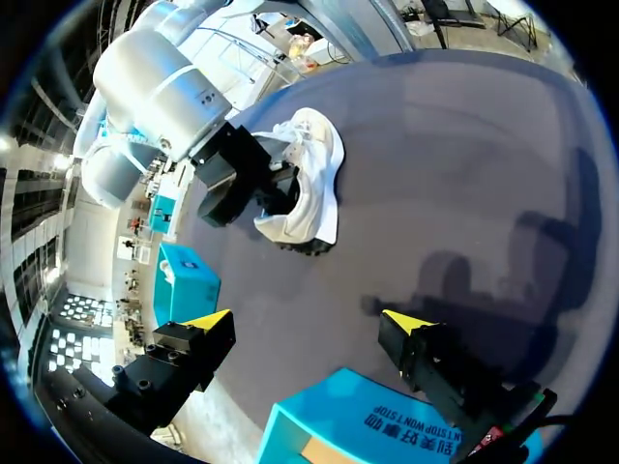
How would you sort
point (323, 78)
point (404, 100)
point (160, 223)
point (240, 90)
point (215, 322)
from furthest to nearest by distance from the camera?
point (240, 90), point (160, 223), point (323, 78), point (404, 100), point (215, 322)

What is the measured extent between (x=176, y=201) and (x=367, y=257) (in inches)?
61.81

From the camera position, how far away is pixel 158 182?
3.334 metres

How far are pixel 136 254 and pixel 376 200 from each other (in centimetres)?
829.0

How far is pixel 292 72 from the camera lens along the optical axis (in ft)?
6.940

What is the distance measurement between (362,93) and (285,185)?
10.94 inches

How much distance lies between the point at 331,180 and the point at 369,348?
0.266 m

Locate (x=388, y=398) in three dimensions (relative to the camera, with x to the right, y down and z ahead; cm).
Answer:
(10.5, 20.8, 18.6)

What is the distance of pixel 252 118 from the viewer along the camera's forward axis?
2.089 feet

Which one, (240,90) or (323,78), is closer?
(323,78)

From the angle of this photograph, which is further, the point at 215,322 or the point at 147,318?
the point at 147,318

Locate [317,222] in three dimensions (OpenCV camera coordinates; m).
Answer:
(0.016, -0.021, 0.303)

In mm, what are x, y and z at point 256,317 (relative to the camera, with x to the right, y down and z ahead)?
(-108, 174, 408)

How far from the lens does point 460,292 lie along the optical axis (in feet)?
0.616

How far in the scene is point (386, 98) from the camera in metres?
0.301

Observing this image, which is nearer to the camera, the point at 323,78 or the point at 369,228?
the point at 369,228

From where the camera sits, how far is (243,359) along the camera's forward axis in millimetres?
416

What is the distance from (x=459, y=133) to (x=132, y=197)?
323.96 inches

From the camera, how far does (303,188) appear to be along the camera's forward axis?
0.278m

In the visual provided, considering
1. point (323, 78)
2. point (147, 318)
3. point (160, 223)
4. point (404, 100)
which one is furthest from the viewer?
point (147, 318)

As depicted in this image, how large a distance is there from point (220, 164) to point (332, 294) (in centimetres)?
23.9

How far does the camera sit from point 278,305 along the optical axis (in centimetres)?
37.3

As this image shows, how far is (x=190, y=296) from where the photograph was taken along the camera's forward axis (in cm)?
46.8
